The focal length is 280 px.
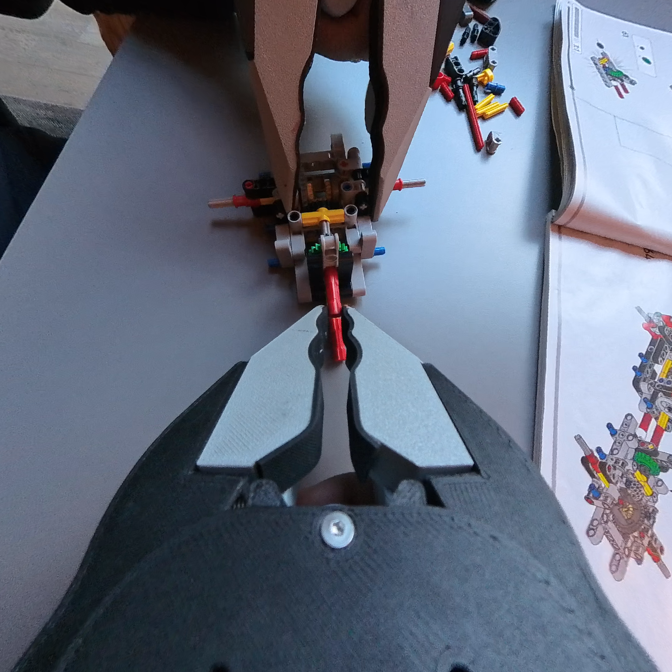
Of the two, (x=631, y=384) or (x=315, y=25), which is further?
(x=631, y=384)

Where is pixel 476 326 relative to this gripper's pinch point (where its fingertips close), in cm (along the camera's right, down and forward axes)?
(8.7, 0.8, 2.2)

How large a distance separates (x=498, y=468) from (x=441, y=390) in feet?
0.083

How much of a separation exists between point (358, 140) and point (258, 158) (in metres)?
0.075

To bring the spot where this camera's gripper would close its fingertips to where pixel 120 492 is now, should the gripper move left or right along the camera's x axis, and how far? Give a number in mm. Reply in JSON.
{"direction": "left", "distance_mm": 45}

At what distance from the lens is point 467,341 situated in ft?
0.563

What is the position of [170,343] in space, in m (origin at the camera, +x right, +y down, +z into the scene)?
(-0.093, 0.004, 0.158)

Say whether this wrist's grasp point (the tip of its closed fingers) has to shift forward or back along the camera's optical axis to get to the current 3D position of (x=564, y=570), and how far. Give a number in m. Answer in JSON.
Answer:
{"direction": "back", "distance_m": 0.104}

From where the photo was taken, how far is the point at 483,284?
0.183 m

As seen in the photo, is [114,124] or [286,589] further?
[114,124]

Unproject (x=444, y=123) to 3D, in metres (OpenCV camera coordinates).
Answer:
(0.085, -0.166, 0.220)

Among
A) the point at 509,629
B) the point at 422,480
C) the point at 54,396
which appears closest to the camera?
the point at 509,629

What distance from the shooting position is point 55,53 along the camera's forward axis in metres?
1.132

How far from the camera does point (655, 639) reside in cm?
13.3

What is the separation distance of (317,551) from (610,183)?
0.277 meters

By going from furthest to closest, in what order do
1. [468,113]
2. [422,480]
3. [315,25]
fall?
[468,113], [315,25], [422,480]

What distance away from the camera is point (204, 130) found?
0.659 feet

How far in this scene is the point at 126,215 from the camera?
178 millimetres

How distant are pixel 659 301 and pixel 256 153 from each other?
288 millimetres

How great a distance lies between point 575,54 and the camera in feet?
0.782

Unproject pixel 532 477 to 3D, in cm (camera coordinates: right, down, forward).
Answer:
(4.3, 3.1, 6.2)

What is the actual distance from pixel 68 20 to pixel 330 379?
2033mm

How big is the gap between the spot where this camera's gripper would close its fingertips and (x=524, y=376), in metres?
0.120

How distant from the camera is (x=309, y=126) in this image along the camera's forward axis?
209mm

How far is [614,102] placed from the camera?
0.747 ft

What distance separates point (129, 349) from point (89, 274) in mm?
54

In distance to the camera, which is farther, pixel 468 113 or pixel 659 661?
pixel 468 113
